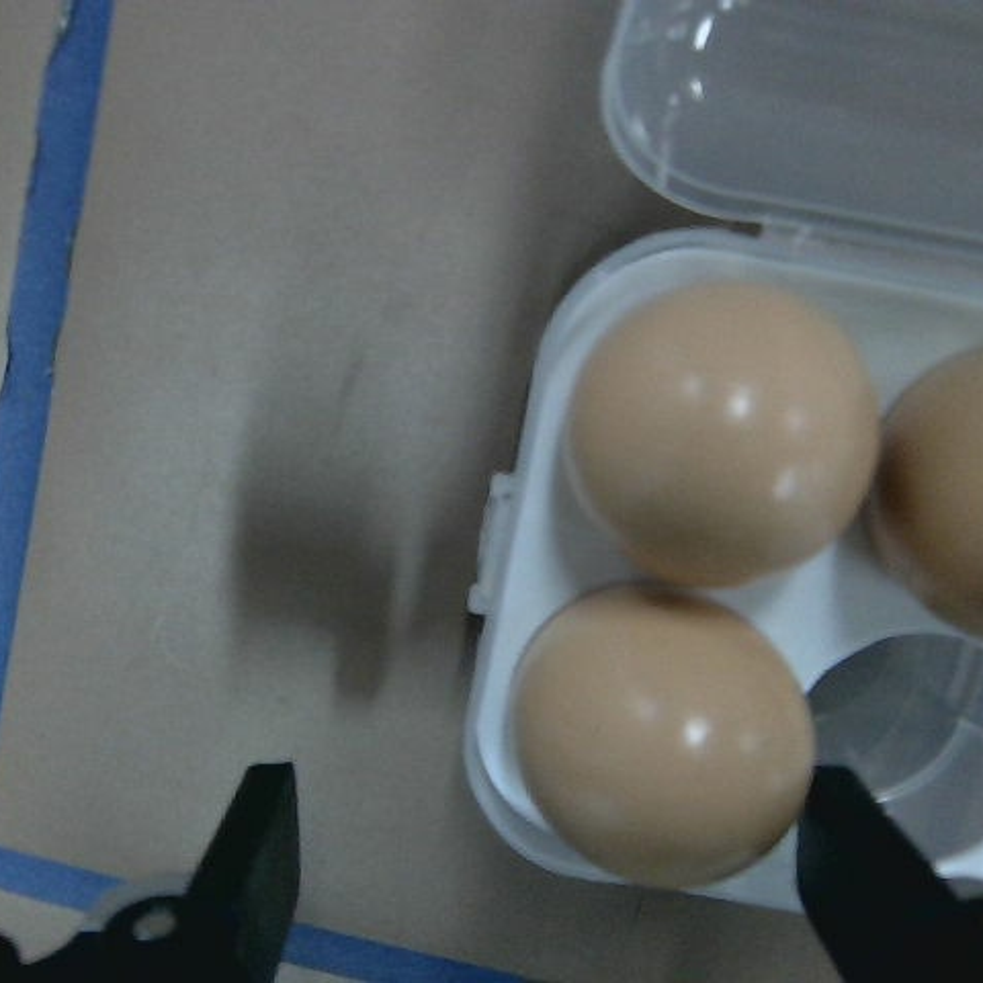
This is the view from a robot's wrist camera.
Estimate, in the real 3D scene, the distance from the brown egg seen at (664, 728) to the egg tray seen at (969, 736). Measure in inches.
My estimate is 3.2 inches.
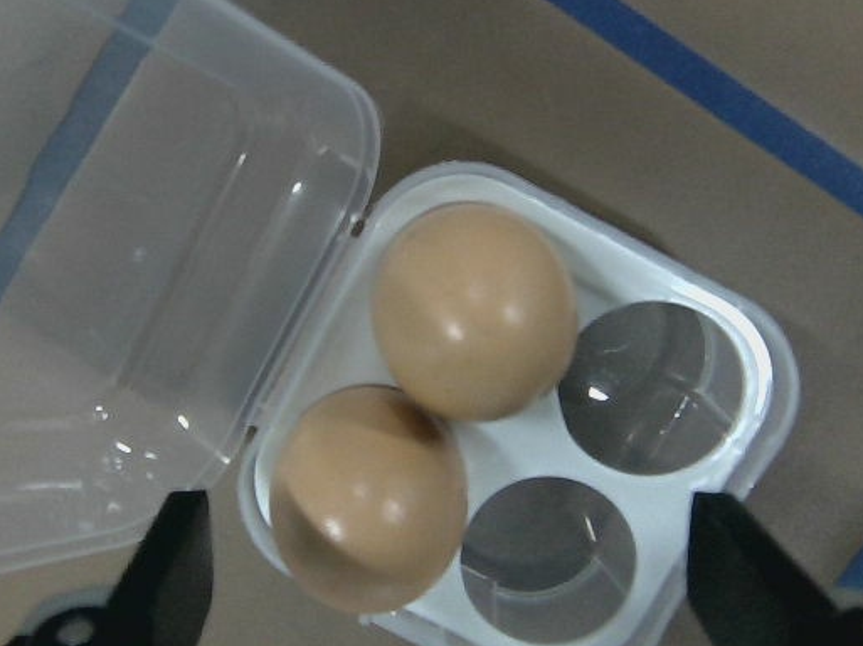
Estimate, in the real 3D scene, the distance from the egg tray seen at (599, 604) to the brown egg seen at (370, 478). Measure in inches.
My estimate is 3.1 inches.
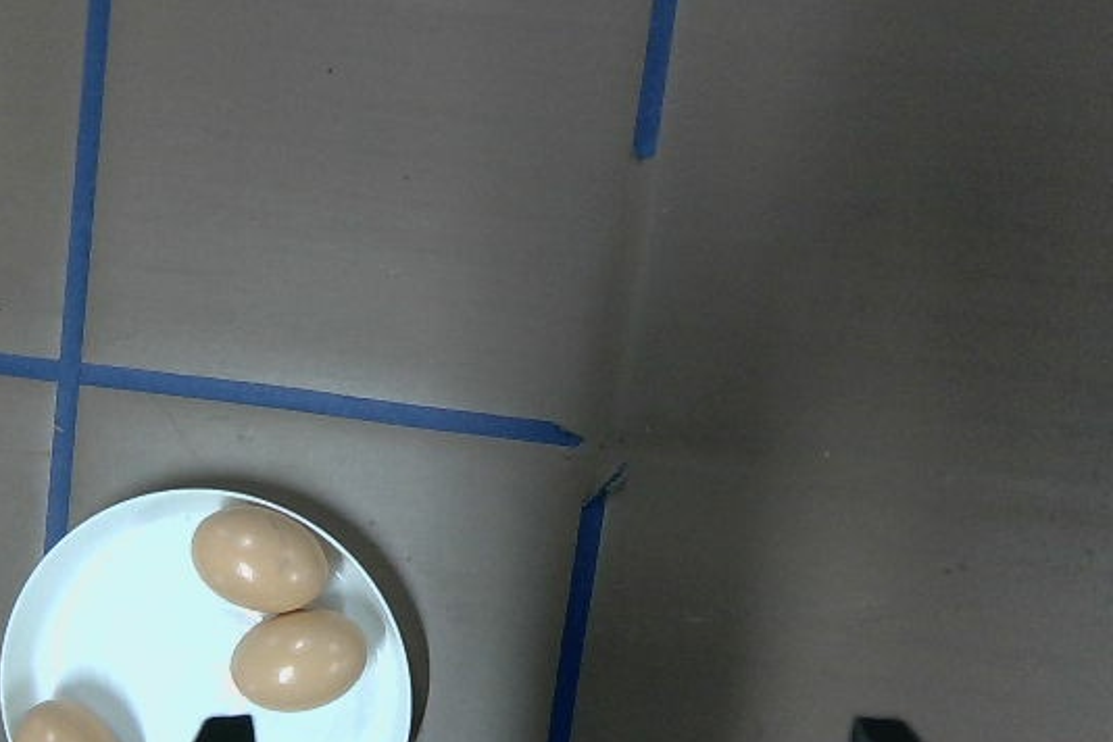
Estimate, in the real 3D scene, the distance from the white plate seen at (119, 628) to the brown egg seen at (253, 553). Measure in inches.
My estimate is 3.4 inches.
